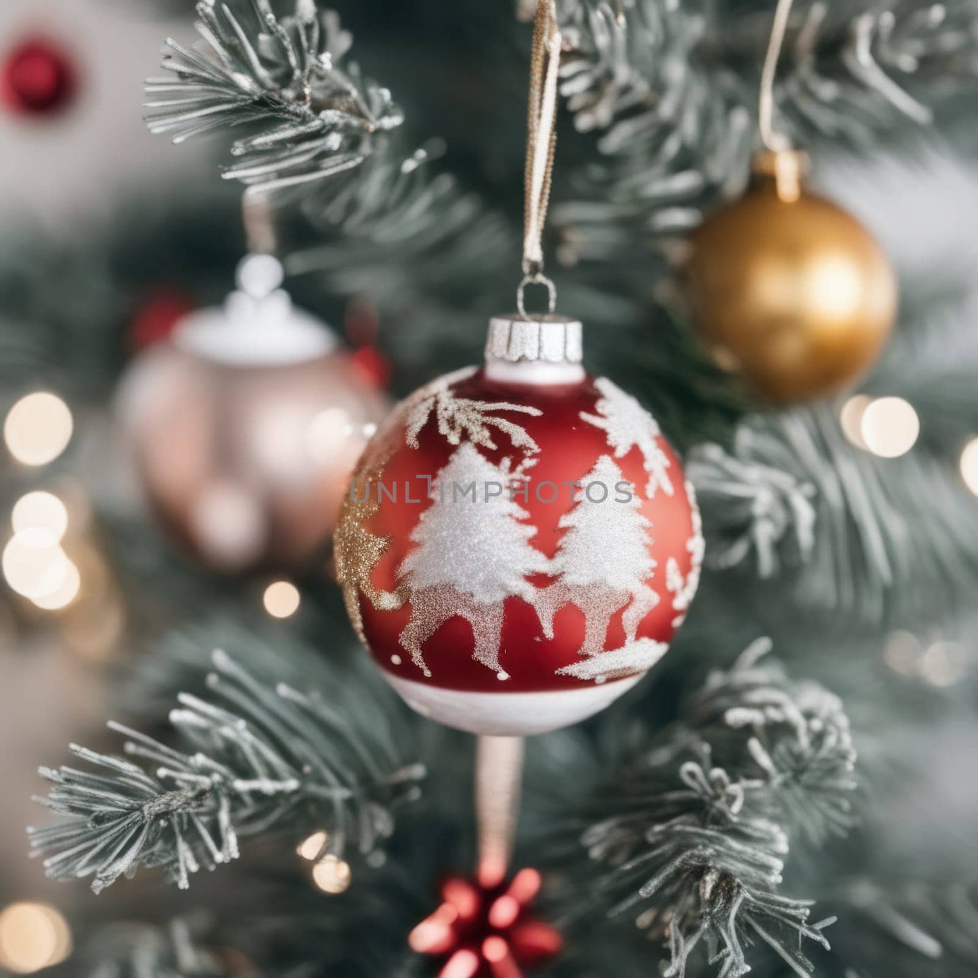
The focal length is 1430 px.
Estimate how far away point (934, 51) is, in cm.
39.6
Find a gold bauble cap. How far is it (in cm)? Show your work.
Pixel: (782, 172)
Opposite edges: (750, 165), (806, 177)
Size in the image = √((806 - 750)² + (177 - 165)²) = 57 px
Actual size ≈ 1.6 cm
Distance from the camera = focal length × actual size / size in the image = 1430 × 1.6 / 57 = 40.1 cm
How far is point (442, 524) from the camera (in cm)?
31.1
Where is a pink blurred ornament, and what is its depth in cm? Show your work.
Pixel: (249, 428)
Opposite edges: (246, 571), (249, 257)
Size in the image = √((249 - 246)² + (571 - 257)²) = 314 px
Actual size ≈ 9.1 cm
Distance from the camera = focal length × actual size / size in the image = 1430 × 9.1 / 314 = 41.4 cm
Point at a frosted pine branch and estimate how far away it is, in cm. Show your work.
Pixel: (226, 783)
Opposite edges: (29, 830), (396, 748)
Size in the image = √((396 - 29)² + (830 - 748)²) = 376 px
Actual size ≈ 9.0 cm
Distance from the camera = focal length × actual size / size in the image = 1430 × 9.0 / 376 = 34.2 cm
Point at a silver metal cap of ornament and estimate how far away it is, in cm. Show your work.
Pixel: (255, 323)
Opposite edges: (177, 327), (322, 321)
Size in the image = √((322 - 177)² + (327 - 321)²) = 145 px
Actual size ≈ 4.3 cm
Distance from the camera = focal length × actual size / size in the image = 1430 × 4.3 / 145 = 42.4 cm
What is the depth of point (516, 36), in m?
0.418
